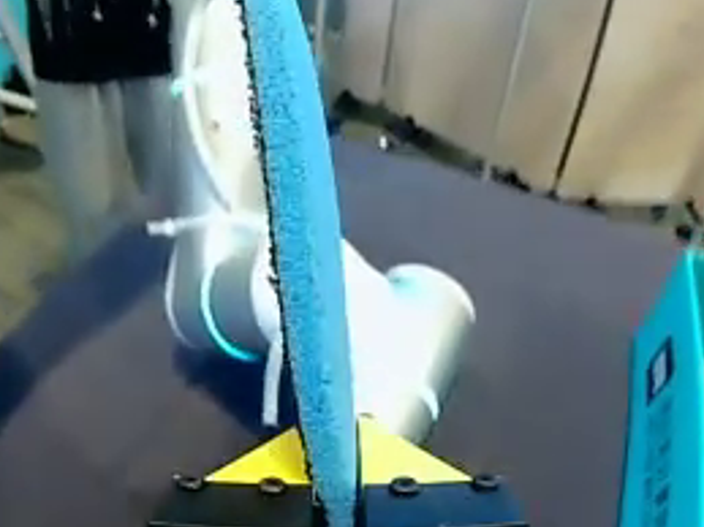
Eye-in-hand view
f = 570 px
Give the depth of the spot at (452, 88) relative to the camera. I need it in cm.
The depth of the spot at (452, 88) is 202.9 centimeters.
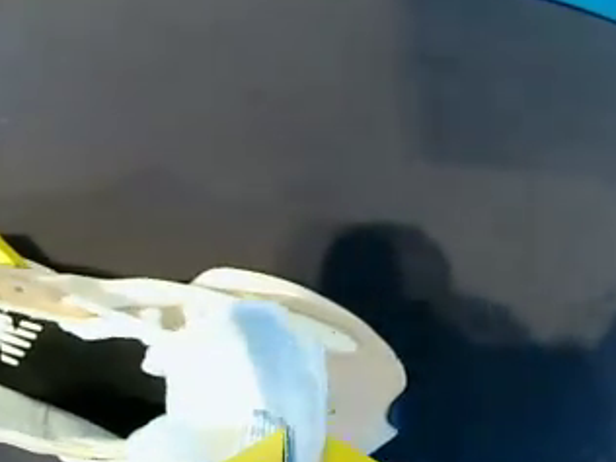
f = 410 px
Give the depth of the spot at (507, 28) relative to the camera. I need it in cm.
The depth of the spot at (507, 28) is 23.4 centimeters.
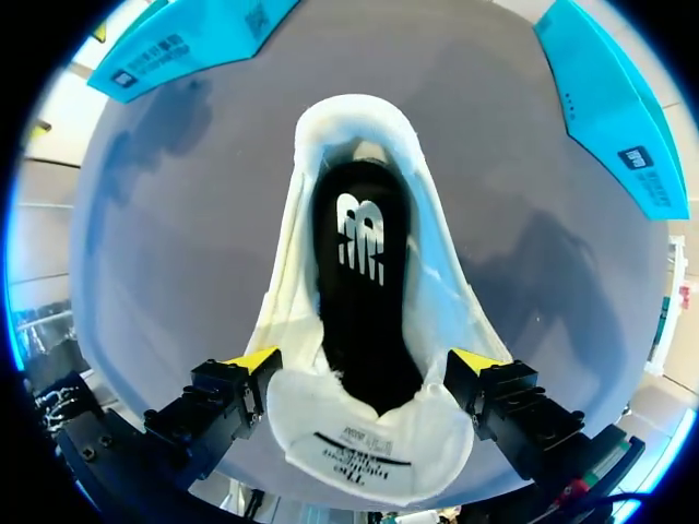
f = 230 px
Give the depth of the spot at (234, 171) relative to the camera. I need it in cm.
The depth of the spot at (234, 171) is 17.9 centimeters.
